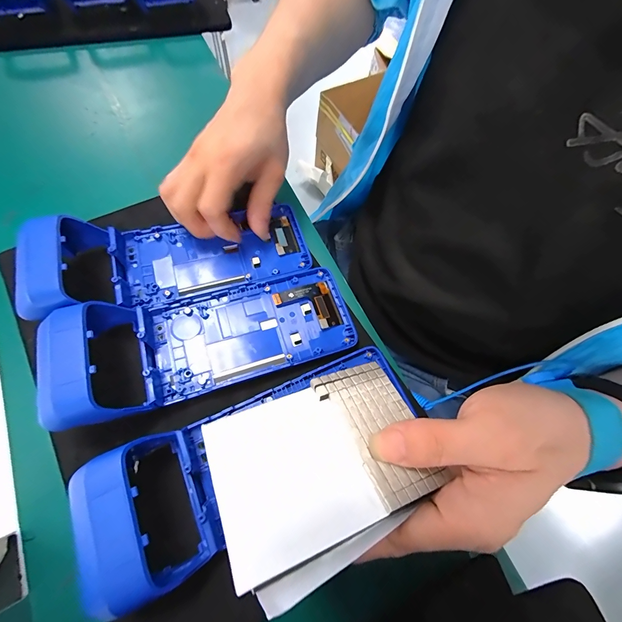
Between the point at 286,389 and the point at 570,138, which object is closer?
the point at 570,138

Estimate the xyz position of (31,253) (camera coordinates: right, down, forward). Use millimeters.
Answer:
(-201, -41, 224)

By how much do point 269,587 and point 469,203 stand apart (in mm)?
242

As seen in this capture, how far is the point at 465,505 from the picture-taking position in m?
0.146

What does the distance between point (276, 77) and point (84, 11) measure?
16.09 inches

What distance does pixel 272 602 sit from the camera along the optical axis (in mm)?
120

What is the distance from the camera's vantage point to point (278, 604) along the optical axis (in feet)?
0.395

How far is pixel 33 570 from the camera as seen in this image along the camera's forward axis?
201mm

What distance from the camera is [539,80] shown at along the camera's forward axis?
0.156m

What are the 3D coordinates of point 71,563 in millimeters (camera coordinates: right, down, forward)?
(-153, 162, 200)

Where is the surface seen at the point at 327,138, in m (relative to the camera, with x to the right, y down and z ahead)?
(0.059, -0.615, 1.109)

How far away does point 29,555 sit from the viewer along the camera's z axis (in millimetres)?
205

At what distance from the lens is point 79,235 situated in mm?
268

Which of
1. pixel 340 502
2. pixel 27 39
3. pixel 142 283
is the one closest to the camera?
pixel 340 502

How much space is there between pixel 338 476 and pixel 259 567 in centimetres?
5.1

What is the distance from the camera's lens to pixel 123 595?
15.6 cm

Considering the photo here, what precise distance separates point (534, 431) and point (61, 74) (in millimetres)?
612

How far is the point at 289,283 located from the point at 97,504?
198 mm

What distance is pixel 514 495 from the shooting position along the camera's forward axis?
14.1 cm

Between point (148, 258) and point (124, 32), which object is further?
point (124, 32)

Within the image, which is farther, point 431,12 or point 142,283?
point 142,283

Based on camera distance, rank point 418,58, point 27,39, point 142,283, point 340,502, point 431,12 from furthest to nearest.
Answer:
point 27,39 → point 142,283 → point 418,58 → point 431,12 → point 340,502

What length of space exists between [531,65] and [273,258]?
212mm
